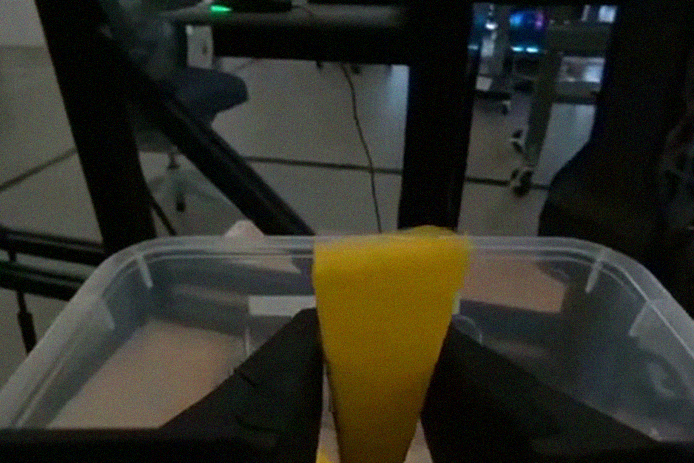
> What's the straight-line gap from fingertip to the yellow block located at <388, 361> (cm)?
2.5
